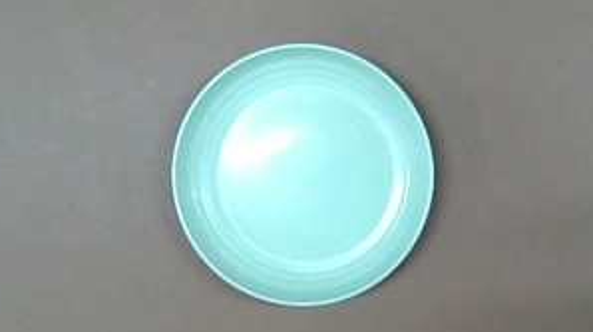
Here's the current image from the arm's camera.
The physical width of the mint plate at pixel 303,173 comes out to 201 mm.
